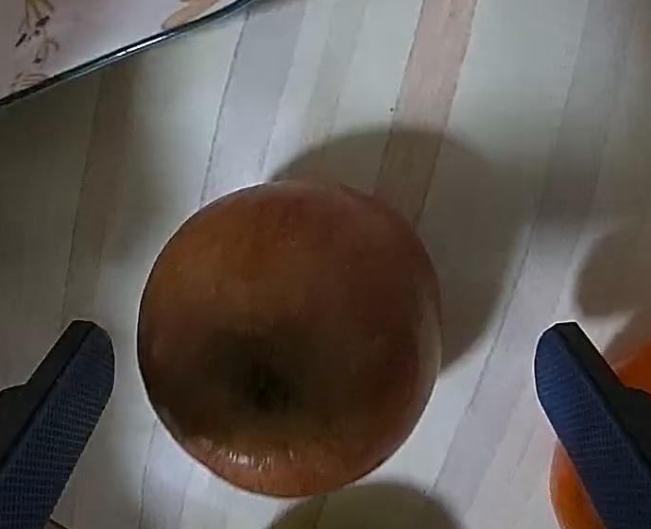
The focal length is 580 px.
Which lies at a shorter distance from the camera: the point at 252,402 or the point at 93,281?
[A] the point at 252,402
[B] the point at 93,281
A
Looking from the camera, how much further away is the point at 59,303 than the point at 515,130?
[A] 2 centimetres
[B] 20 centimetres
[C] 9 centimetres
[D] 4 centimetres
D
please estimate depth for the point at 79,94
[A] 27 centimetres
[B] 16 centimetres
B
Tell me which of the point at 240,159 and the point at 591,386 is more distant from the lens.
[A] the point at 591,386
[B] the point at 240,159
B
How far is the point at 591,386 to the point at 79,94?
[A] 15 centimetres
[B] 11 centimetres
A
